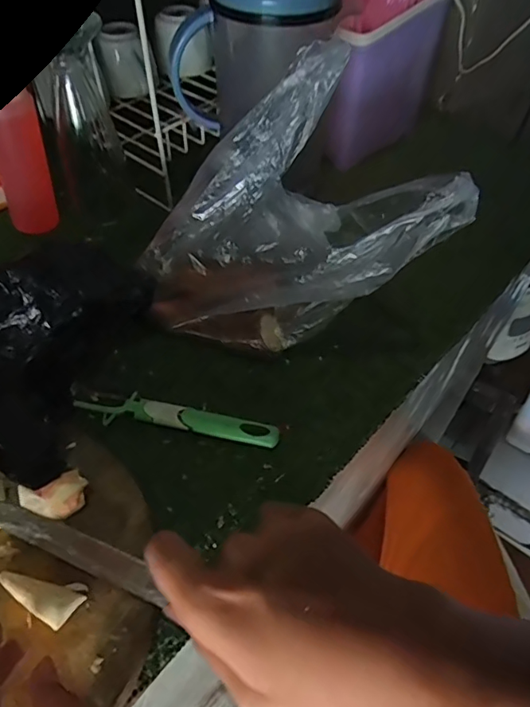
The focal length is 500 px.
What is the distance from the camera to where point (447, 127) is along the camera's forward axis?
848 mm

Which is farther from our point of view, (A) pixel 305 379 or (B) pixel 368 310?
(B) pixel 368 310

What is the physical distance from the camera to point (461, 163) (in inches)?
34.84

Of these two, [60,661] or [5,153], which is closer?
[60,661]

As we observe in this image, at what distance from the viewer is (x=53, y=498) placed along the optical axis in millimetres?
324

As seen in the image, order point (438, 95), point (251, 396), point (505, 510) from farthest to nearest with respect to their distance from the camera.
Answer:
point (505, 510)
point (438, 95)
point (251, 396)

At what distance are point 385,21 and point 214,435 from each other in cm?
48.4

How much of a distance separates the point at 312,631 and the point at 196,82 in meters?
0.71

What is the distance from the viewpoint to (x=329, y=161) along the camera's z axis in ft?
2.04

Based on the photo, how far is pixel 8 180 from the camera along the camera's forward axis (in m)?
0.52

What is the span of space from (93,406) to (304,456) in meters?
0.17

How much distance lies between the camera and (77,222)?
57.1 cm

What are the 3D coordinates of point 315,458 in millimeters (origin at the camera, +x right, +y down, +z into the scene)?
(38, 79, 377)

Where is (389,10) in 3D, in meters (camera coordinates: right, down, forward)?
(0.133, -0.365, 0.534)

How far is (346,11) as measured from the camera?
540 mm

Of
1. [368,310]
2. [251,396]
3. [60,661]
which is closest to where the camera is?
[60,661]

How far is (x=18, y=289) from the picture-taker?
35.3 cm

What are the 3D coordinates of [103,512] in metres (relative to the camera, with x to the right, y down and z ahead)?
(-0.107, 0.105, 0.333)

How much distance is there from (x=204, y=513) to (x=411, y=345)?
238 mm

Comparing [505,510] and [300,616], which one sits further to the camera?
[505,510]

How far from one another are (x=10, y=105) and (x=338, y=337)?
1.238 feet

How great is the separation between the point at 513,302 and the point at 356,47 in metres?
0.71

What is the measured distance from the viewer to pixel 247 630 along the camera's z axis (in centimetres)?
20.5
